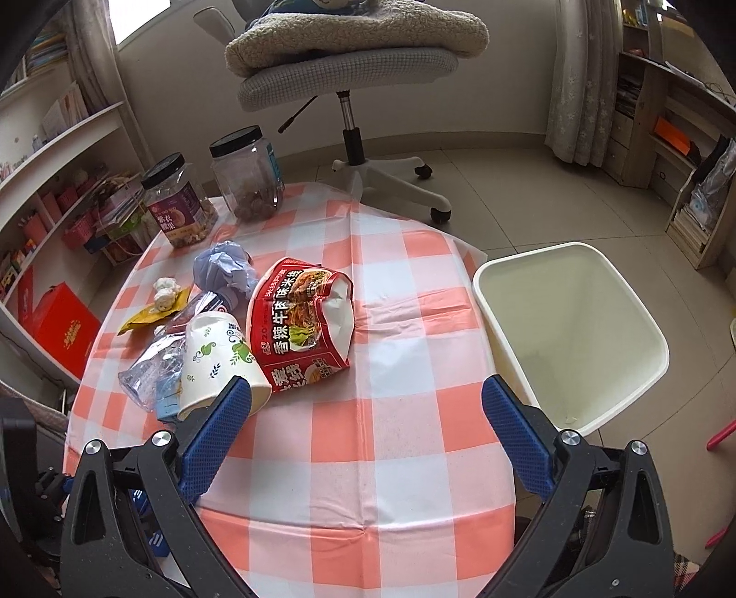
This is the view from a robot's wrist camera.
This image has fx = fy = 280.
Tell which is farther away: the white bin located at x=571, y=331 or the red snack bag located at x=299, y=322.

white bin

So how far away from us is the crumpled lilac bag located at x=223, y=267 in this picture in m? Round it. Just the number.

0.30

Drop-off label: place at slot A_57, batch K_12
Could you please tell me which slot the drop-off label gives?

Slot A_57

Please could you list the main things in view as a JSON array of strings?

["gripper jaws", "checked tablecloth", "paper cup", "red food packet", "crumpled lilac item", "clear plastic wrapping", "yellow wrapper", "two jars with black lids", "white bin", "wheeled chair", "curtains", "shelves"]

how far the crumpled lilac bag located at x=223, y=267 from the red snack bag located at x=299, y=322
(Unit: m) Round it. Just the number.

0.14

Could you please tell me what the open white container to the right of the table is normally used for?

It is normally used for holding rubbish until it is thrown out.

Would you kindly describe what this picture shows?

A two-jawed gripper is held over a table with a checked cloth, where empty packaging, a paper cup and two clear jars sit near a bin, with a wheeled chair and shelves in the room behind.

